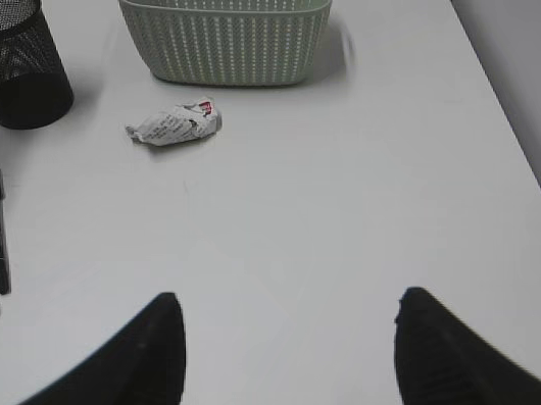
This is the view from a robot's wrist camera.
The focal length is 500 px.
left/right distance from the fingertips to the waste paper seen at (176, 125)
(in meters) Return JSON. Count left as positive.
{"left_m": 0.098}
How much do the fingers need to go left or right to get in line with the basket seen at (225, 42)? (in meters) Return JSON. Count left as positive.
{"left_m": 0.056}
Determine the vertical component, in the gripper camera image, of the basket seen at (225, 42)'s offset from the gripper's pointing line. (in meters) Return JSON. Count up as positive.
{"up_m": 0.036}
After a 0.49m push forward along its pointing axis, is the end effector still shy of the waste paper seen at (176, 125)? Return JSON.
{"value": false}
If the end effector travels 0.68m straight along where it's pointed, does it stop short of the basket seen at (225, 42)? Return JSON.
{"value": false}
